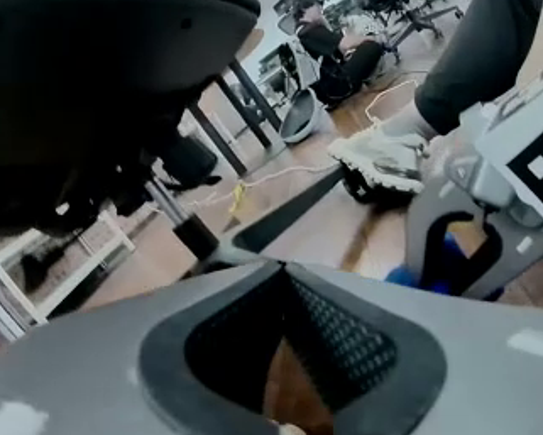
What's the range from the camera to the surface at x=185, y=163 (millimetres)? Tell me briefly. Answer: The surface at x=185, y=163 sits 354 millimetres from the camera.
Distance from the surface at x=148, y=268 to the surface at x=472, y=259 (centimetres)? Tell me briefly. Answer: The surface at x=148, y=268 lies at a distance from the surface at x=472, y=259 of about 150.0 centimetres.
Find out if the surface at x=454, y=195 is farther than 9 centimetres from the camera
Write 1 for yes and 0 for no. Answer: 1
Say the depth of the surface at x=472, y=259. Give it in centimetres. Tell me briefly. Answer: The estimated depth of the surface at x=472, y=259 from the camera is 19.3 centimetres.
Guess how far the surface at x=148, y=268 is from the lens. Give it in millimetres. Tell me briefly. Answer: The surface at x=148, y=268 is at a depth of 1403 millimetres.
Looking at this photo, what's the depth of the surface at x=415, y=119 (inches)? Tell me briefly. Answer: The depth of the surface at x=415, y=119 is 15.6 inches.
